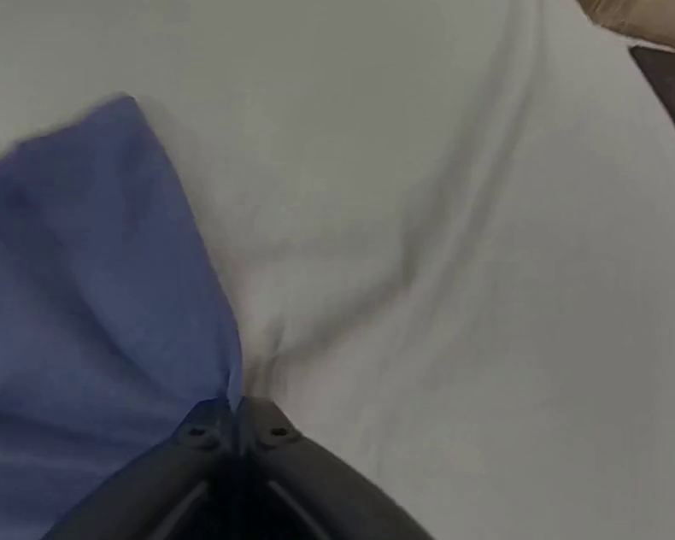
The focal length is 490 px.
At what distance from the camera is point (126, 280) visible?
15.4 cm

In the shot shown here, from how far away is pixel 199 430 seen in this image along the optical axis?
0.303 ft

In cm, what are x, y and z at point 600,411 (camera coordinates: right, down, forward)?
(11.4, 6.2, 18.8)

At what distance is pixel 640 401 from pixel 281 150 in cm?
19.6

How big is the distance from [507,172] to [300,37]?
11.7 cm

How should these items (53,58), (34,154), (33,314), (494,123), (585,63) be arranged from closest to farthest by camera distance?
(33,314) < (34,154) < (53,58) < (494,123) < (585,63)

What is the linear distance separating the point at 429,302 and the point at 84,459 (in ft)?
0.442

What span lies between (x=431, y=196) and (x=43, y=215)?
0.154 m

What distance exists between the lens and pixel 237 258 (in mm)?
173

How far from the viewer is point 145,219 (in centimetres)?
16.1

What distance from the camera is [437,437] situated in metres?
0.169

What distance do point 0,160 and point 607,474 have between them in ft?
0.925

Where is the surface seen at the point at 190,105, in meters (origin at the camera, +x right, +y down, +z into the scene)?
(-0.060, -0.069, 0.189)

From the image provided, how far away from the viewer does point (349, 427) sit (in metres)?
0.163

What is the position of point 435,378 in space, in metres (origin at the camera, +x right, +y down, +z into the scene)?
(0.037, 0.040, 0.176)

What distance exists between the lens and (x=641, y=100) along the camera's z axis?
0.874 feet

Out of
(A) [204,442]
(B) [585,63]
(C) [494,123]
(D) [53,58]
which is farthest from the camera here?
(B) [585,63]

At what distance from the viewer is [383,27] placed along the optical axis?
0.229 meters

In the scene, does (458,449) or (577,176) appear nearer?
(458,449)

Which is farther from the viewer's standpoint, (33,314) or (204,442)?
(33,314)

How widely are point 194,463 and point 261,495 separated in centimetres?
1.4

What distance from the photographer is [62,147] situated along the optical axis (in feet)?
0.534

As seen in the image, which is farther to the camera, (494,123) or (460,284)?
(494,123)
